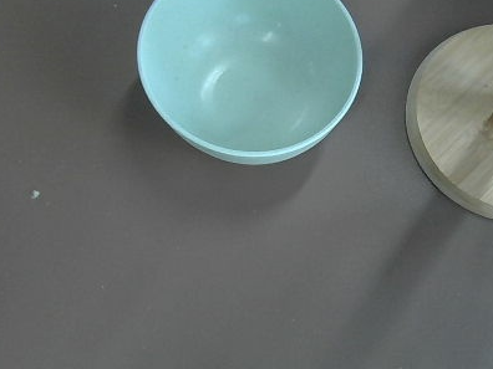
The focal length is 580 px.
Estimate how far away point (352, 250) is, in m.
0.382
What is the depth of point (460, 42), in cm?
41.4
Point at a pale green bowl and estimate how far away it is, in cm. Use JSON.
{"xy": [249, 55], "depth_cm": 39.4}
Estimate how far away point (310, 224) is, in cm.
38.3
